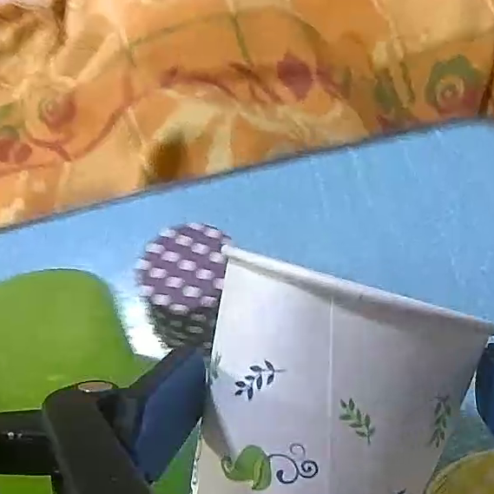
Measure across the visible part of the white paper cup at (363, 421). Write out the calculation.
Actual size ≈ 4.6 cm
Edges: (210, 397), (450, 435)
Size in the image = √((450 - 210)² + (435 - 397)²) = 243 px
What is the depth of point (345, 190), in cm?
26.7
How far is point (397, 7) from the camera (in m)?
0.69
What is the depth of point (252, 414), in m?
0.11
